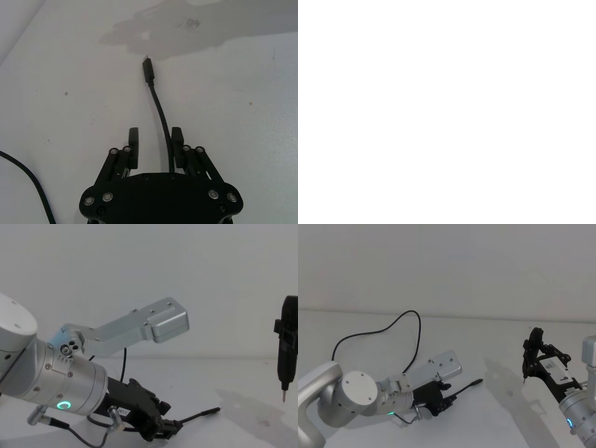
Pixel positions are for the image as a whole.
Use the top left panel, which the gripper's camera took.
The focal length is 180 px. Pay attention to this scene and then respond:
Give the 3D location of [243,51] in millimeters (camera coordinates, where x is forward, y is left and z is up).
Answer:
(200, -104, 67)

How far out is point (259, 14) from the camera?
220 millimetres

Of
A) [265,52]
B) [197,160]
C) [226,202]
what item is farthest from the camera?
[265,52]

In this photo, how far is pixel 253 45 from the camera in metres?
0.201

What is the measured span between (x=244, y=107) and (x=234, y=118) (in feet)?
0.050

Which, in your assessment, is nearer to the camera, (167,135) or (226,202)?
(226,202)

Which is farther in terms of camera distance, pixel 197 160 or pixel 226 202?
pixel 197 160

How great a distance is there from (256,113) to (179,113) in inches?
2.78

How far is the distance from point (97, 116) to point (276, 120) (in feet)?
0.565

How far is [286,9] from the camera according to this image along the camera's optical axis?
217 mm

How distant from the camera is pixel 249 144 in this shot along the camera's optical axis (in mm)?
157

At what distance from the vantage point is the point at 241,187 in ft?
0.473

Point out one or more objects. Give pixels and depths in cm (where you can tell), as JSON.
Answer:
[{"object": "plug", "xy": [148, 70], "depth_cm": 20.1}, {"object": "cable", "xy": [160, 112]}]

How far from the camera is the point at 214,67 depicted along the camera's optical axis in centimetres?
19.6

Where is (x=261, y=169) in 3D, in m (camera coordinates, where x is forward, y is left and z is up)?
(0.147, -0.092, -0.046)

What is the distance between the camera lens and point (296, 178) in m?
0.141

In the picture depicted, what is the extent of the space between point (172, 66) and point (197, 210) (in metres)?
0.151

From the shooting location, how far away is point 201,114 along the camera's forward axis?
17.5 cm
